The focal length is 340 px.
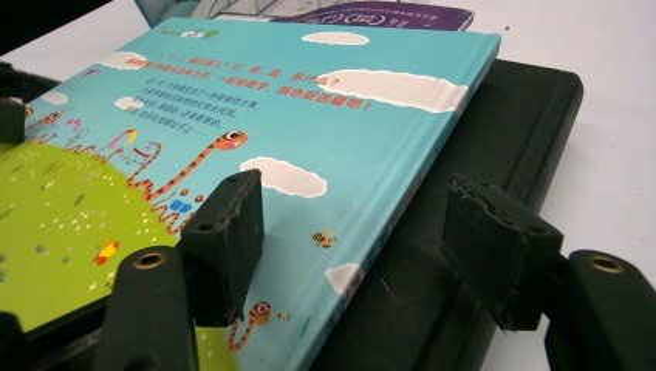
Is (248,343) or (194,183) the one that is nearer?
(248,343)

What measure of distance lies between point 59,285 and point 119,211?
33 millimetres

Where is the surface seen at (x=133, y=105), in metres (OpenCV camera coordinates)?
(-0.111, -0.046, 0.192)

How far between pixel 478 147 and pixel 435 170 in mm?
23

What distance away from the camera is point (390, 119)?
0.425 feet

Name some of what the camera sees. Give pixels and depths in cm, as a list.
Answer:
- cover (310, 116): 14.8 cm
- folder (512, 130): 14.6 cm

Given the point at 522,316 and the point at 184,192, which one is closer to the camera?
the point at 522,316

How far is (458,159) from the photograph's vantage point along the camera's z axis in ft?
0.46

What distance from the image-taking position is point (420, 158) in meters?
0.11

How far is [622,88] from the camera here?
0.21 meters

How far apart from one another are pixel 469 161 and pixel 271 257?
0.09m

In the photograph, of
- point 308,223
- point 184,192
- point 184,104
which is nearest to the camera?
point 308,223

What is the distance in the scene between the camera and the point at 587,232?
0.496 feet

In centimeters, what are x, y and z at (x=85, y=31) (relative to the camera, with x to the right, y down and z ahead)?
(-30.8, -19.6, 42.5)

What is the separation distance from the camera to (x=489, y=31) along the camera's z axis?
27.4 centimetres

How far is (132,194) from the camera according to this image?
5.32 inches

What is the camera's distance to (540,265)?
67 millimetres

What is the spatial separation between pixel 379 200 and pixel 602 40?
0.845 feet
